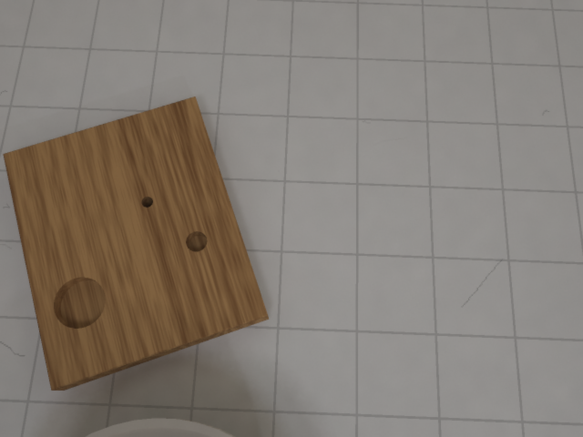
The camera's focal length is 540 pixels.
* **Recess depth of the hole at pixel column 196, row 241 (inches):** 0.3
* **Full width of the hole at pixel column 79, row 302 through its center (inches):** 0.9
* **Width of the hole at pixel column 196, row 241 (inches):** 0.4
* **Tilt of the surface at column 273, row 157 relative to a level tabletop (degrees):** 0
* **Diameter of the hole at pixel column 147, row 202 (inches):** 0.2
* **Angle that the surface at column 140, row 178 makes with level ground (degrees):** 0
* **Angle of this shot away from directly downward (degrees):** 18
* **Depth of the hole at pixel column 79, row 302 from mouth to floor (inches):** 0.3
